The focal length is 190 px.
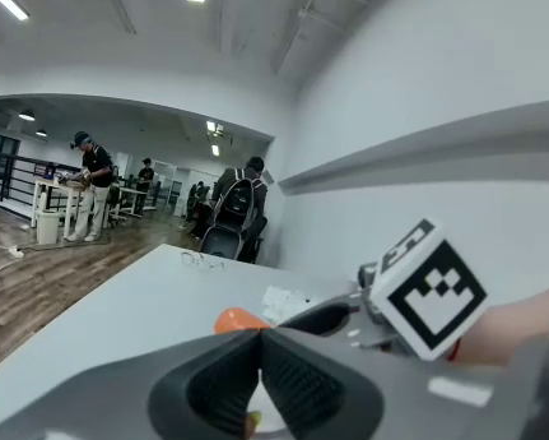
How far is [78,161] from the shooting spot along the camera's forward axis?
3.05 metres

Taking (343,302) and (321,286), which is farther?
(321,286)

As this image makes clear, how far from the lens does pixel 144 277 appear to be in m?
0.42

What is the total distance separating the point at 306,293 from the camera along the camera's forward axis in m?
0.68

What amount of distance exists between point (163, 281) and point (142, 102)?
8.823ft

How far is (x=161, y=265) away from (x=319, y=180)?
59.47 inches

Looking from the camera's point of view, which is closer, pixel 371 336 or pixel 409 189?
pixel 371 336

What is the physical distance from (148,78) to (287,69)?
6.043 ft

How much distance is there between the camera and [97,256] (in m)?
1.62

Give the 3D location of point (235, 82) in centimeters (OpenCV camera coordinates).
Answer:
(-48.9, -187.2, 228.1)

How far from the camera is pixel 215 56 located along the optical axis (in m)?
2.17

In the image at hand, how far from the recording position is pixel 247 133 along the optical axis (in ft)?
8.32

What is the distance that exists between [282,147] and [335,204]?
4.692ft

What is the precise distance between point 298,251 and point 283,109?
1.97 m

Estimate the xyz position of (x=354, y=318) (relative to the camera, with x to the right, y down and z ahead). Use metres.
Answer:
(0.067, 0.079, 0.142)

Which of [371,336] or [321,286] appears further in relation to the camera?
[321,286]

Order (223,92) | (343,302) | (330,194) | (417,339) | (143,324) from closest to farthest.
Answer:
(417,339) < (343,302) < (143,324) < (330,194) < (223,92)

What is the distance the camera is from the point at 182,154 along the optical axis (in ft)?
13.07

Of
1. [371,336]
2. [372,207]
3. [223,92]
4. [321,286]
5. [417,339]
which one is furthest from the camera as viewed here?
[223,92]

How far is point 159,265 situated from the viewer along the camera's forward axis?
520 millimetres

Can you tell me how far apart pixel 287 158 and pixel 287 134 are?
17.69 inches

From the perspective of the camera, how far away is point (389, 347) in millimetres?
104

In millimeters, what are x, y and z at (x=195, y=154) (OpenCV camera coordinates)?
(-1772, -1512, 4070)
